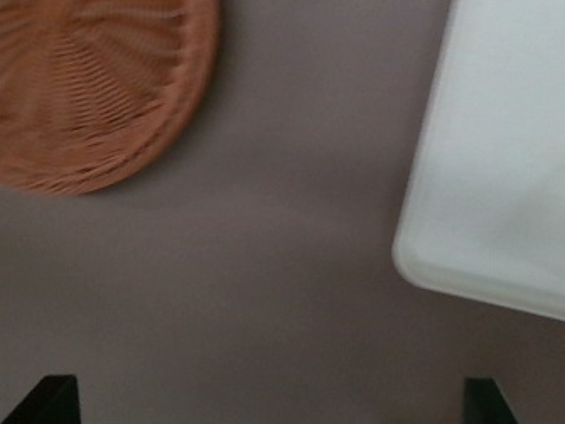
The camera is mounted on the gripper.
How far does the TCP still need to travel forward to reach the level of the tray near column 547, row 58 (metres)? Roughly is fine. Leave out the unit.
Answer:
0.36
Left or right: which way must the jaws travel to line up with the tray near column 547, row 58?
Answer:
right
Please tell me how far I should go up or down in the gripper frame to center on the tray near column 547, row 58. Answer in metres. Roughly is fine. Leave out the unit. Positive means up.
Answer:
0.08
